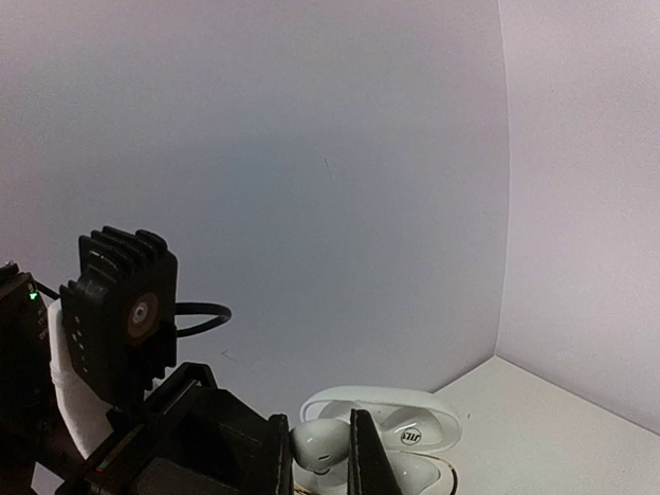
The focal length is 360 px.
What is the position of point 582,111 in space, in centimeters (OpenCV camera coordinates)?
(42.4, -22.7, 48.0)

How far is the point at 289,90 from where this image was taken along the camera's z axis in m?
0.390

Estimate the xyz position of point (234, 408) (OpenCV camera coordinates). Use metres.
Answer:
(-0.040, 0.068, 0.139)

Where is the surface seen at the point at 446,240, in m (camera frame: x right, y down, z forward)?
(0.192, -0.011, 0.577)

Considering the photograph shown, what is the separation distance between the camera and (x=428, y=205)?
0.540 meters

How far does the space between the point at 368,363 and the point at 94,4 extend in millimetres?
592

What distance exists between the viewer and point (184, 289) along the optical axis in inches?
14.84

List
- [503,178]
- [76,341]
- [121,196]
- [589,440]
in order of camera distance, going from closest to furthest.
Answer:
[76,341], [121,196], [589,440], [503,178]

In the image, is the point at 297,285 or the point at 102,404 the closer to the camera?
the point at 102,404

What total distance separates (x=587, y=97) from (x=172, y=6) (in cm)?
61.4

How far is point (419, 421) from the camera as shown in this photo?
0.107m

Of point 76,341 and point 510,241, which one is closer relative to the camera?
point 76,341

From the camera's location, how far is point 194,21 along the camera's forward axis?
314mm

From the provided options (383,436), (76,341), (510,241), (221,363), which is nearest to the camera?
(76,341)

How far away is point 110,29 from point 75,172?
150 mm

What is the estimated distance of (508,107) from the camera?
60.4 cm

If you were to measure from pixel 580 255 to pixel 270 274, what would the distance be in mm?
531

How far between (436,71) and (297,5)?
23.9 cm

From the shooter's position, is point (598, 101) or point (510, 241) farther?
point (510, 241)

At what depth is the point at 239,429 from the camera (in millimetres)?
128

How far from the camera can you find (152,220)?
34.4 centimetres

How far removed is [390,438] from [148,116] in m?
0.351

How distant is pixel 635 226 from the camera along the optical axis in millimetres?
443
